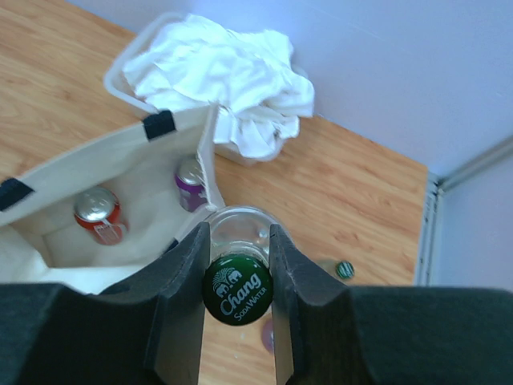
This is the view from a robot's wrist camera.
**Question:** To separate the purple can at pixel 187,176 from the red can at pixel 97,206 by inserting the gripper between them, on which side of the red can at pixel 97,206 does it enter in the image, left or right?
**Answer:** Right

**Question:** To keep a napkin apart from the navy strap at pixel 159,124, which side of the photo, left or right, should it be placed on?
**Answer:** Right

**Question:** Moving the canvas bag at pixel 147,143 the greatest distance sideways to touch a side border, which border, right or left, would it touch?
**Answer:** Right

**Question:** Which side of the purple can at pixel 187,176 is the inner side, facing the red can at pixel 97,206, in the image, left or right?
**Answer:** Left

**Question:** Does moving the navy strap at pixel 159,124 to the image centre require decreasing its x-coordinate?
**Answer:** No

